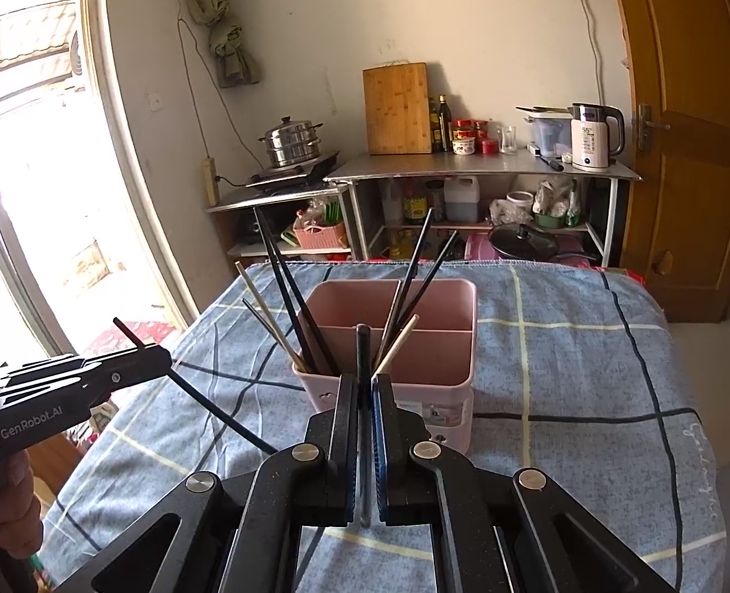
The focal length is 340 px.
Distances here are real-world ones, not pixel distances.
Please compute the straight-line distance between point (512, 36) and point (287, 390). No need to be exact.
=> 161 cm.
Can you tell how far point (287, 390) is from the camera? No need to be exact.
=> 40 cm.
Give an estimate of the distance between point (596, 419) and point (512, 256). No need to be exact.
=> 101 cm.
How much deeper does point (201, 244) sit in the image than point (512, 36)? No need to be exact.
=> 43 cm.
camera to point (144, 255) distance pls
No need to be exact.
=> 134 cm.
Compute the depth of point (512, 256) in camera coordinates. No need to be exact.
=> 119 cm.
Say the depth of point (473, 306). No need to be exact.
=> 26 cm.
